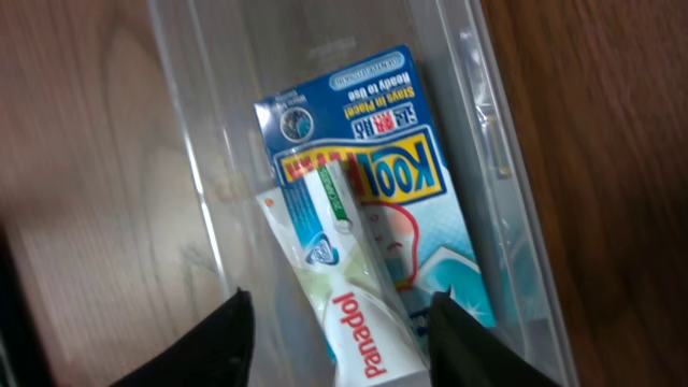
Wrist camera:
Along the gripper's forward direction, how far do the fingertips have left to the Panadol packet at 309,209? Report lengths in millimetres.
roughly 93 millimetres
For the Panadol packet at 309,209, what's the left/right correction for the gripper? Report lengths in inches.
left 0.7 inches
